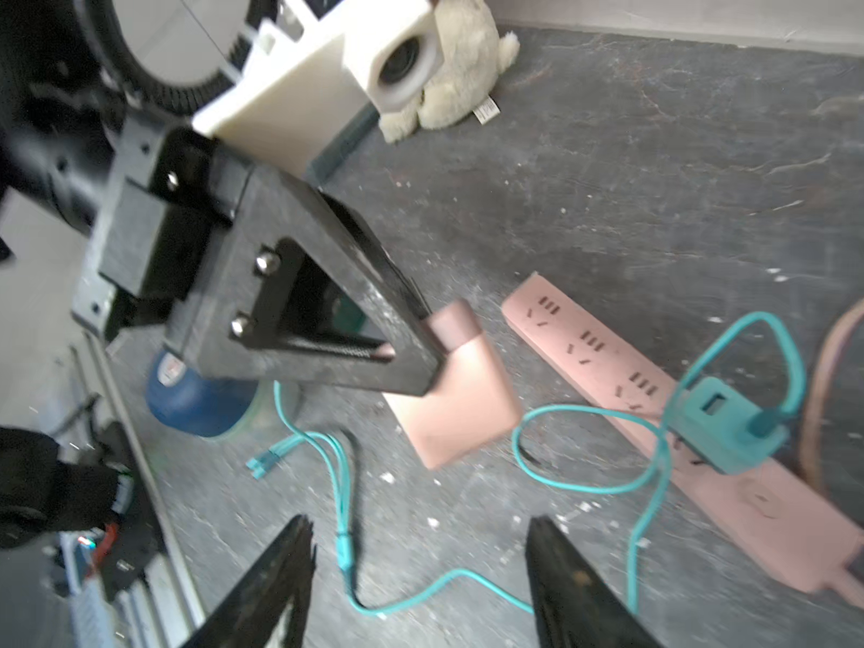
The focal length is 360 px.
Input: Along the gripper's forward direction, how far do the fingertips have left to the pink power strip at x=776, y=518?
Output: The pink power strip at x=776, y=518: 2.8 inches.
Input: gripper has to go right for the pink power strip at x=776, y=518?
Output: yes
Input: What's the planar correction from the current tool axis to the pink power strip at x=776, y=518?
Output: Go 7.5 inches right and 3.5 inches down.
